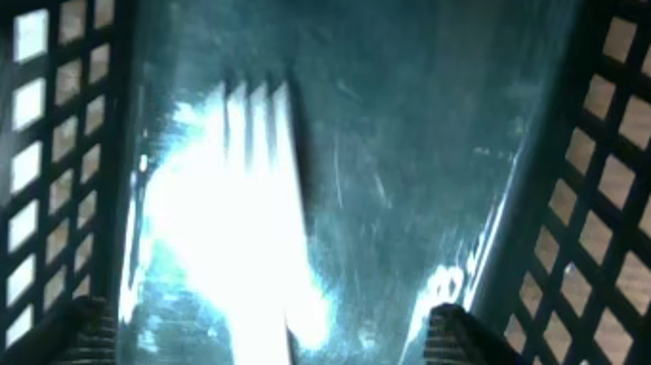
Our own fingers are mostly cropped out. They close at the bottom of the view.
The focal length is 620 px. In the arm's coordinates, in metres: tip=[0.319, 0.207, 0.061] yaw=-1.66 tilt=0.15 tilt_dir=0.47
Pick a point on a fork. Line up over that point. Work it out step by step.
Fork: pixel (256, 180)
Spot straight below the gripper: (287, 175)
Gap right in the picture ≈ -0.008 m
Gap up in the picture ≈ -0.002 m
Picture right, in the arm's axes = (cos(yaw), sin(yaw)) = (cos(-1.66), sin(-1.66)) = (-0.089, -0.996)
Picture up, in the arm's axes = (-sin(yaw), cos(yaw)) = (0.996, -0.089)
Move = gap right × picture right + gap up × picture up = -0.008 × (-0.089, -0.996) + (-0.002) × (0.996, -0.089) = (-0.001, 0.008) m
Target = tip + move = (0.319, 0.207) + (-0.001, 0.008) = (0.318, 0.215) m
Distance to move = √((-0.001)² + 0.008²) = 0.008 m
Lined up already (within 0.02 m)? 0.008 < 0.02, so yes
